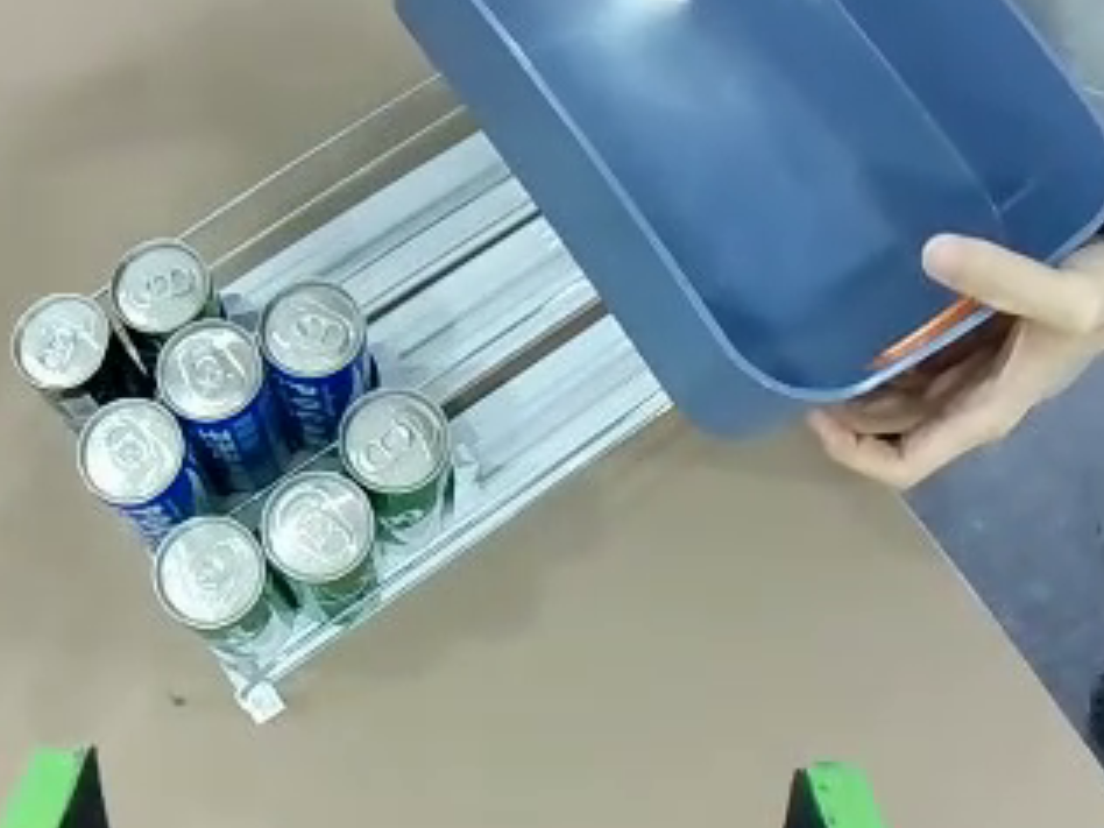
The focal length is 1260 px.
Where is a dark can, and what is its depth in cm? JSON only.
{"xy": [312, 326], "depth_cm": 59.7}
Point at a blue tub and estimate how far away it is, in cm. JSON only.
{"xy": [742, 64], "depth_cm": 53.2}
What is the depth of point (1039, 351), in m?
0.439
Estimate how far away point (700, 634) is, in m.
0.690
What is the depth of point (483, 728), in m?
0.676
